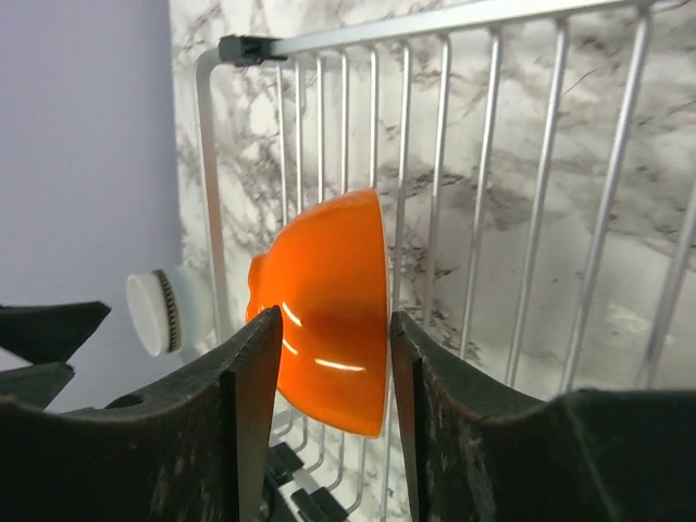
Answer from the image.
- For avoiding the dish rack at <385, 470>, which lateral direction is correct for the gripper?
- Left
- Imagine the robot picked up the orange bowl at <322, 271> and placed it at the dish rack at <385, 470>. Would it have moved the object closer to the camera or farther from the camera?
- Farther
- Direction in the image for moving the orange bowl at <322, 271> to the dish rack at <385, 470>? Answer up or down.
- Down
